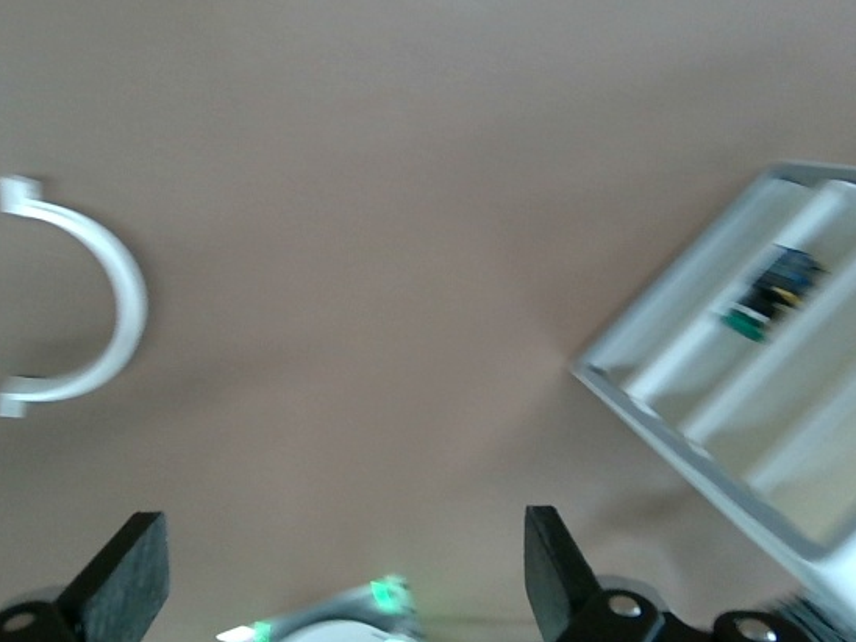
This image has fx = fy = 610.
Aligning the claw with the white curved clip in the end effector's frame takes 26.1 cm left and 11.2 cm up.
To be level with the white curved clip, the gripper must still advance 28.9 cm.
